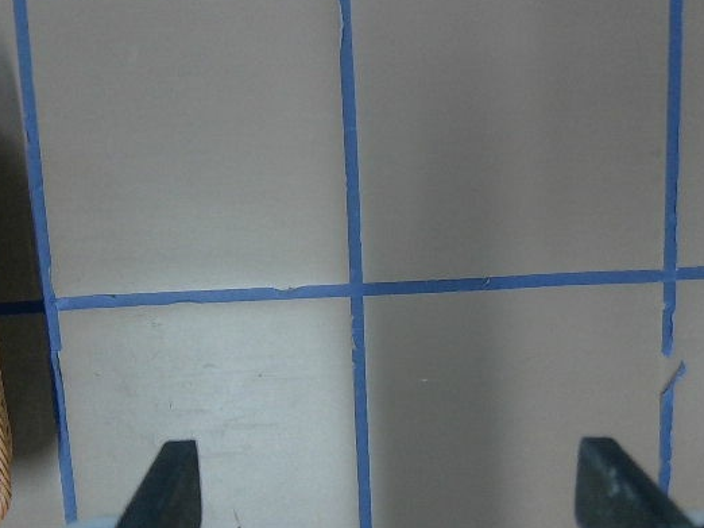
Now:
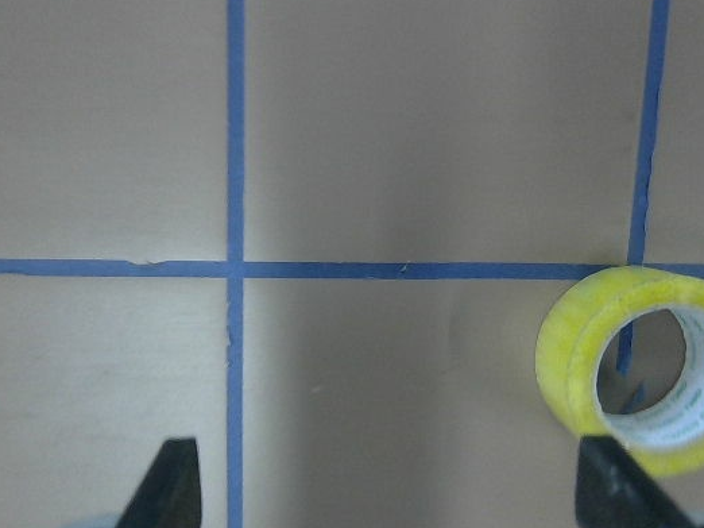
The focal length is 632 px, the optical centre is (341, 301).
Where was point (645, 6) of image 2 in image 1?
[664, 70]
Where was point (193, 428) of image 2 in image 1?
[330, 415]
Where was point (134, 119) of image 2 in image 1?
[277, 180]
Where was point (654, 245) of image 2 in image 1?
[685, 252]
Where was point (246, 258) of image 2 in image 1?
[364, 280]
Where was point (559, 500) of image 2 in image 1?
hidden
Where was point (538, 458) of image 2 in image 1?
[602, 426]
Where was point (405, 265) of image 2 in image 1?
[488, 279]
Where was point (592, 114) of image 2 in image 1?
[628, 154]
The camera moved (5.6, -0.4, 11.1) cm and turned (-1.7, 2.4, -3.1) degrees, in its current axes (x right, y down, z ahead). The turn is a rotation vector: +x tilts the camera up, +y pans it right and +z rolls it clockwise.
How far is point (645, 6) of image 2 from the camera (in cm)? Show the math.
In image 1: (664, 70)
Lens distortion: small
Without the rotation = (664, 70) rotated by (1.7, -2.4, 3.1) degrees = (647, 71)
Disparity in y = 71 - 6 = 65 px
Pixels from centre = 71 - 301 = -230 px
Depth = (focal length · move down - pixels from centre · move ahead) / disparity = (632 · (-0.4) - (-230) · 11.1) / 65 = (-252.8 - (-2553)) / 65 = 2300.2 / 65 = 35.4 cm
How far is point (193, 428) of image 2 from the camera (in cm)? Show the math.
In image 1: (330, 415)
Lens distortion: small
Without the rotation = (330, 415) rotated by (1.7, -2.4, 3.1) degrees = (298, 394)
Disparity in x = 298 - 193 = 105 px
Pixels from centre = 298 - 341 = -43 px
Depth = (focal length · move right - pixels from centre · move ahead) / disparity = (632 · 5.6 - (-43) · 11.1) / 105 = (3539.2 - (-477.3)) / 105 = 4016.5 / 105 = 38.3 cm
